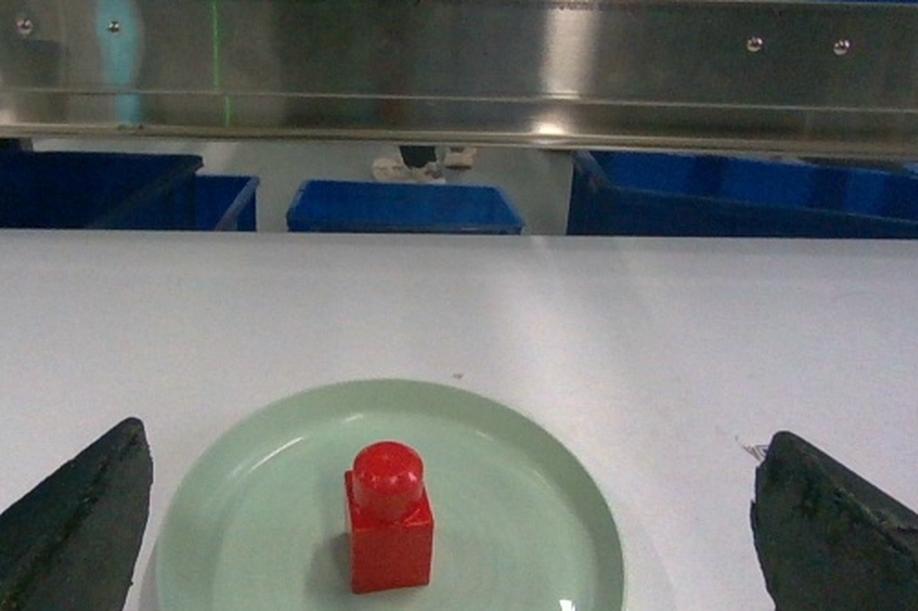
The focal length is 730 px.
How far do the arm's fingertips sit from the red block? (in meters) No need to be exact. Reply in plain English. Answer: 0.18 m in a straight line.
